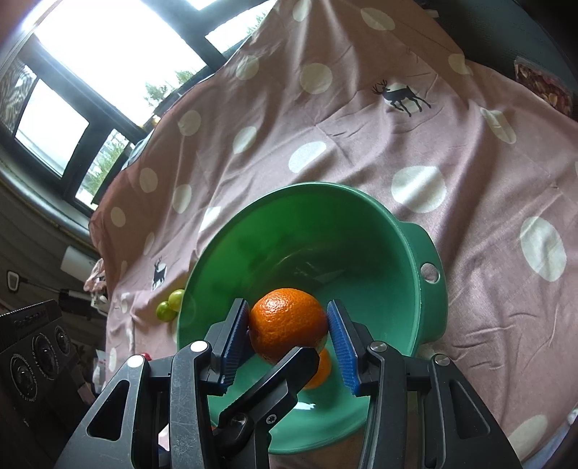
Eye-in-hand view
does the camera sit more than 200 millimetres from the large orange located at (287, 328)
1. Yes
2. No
2
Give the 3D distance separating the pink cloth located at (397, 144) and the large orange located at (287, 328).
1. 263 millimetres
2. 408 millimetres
1
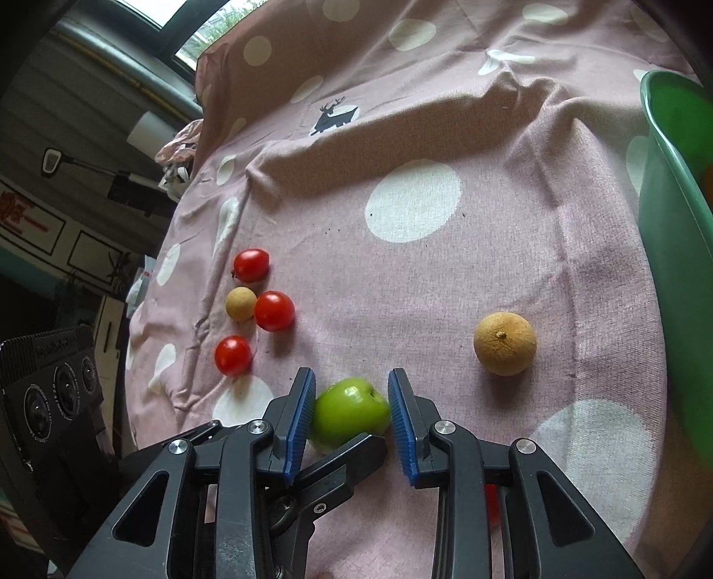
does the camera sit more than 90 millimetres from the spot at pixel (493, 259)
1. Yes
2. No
1
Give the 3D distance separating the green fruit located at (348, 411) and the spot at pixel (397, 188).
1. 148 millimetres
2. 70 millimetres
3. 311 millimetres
1
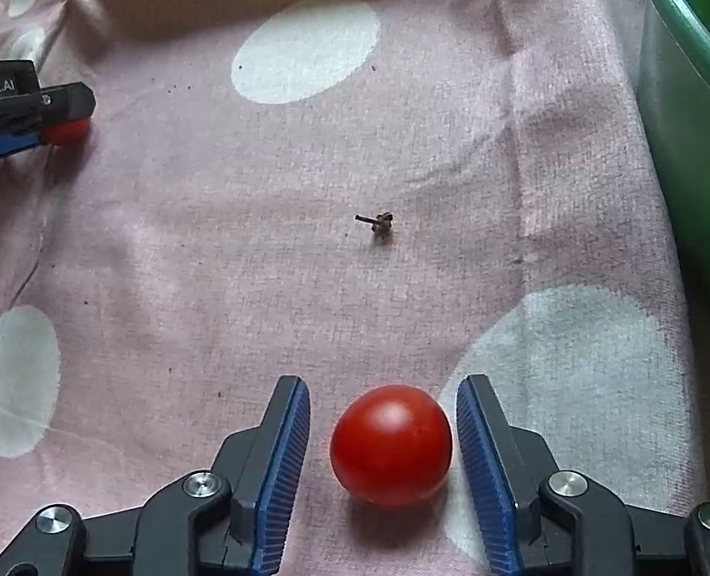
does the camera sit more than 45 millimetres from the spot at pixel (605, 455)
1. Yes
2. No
1
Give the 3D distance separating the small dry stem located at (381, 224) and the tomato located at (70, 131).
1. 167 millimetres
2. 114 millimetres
1
